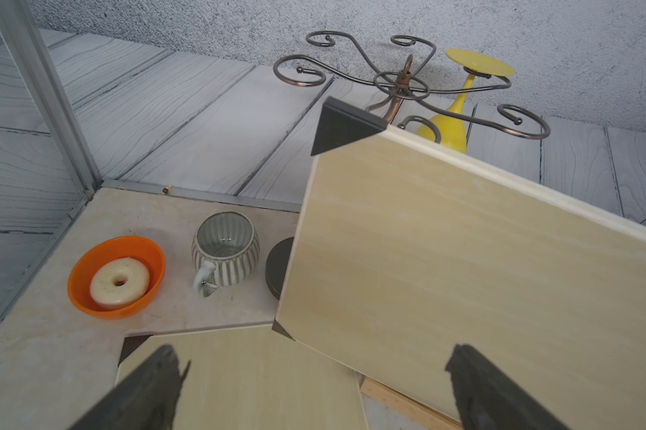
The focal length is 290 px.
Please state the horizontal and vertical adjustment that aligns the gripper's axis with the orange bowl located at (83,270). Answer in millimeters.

left: 291 millimeters, down: 170 millimeters

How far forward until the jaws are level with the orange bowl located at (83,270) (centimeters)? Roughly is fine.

23 centimeters

